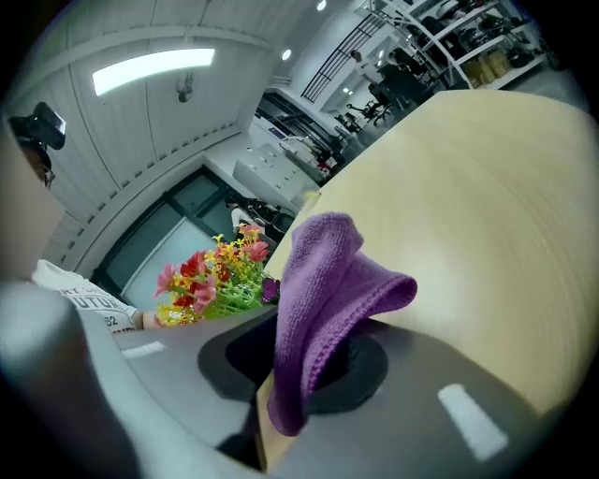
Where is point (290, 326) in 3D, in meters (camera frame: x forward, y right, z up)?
(0.065, -0.003, -0.045)

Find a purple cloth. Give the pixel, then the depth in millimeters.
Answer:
(328, 289), 66 millimeters

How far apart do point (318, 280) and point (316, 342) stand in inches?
1.38

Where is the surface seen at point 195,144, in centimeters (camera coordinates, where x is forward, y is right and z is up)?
(207.9, -192.6, 176.6)

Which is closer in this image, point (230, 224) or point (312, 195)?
point (312, 195)

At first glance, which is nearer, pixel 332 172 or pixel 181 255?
pixel 181 255

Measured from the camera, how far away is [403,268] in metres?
0.156

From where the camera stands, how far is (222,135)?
247.9 centimetres

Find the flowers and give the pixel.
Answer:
(211, 277)

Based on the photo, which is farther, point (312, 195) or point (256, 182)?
point (256, 182)

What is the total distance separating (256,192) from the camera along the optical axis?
95.89 inches

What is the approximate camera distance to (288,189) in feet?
7.671

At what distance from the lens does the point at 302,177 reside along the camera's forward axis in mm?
2650

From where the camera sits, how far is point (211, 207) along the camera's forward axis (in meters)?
2.417

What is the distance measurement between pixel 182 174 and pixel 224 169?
2.625 feet

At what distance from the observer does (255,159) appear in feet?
7.207

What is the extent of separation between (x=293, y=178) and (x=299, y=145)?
1.399 metres

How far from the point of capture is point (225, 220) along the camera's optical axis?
248.0 cm

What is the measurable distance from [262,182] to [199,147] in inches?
60.53
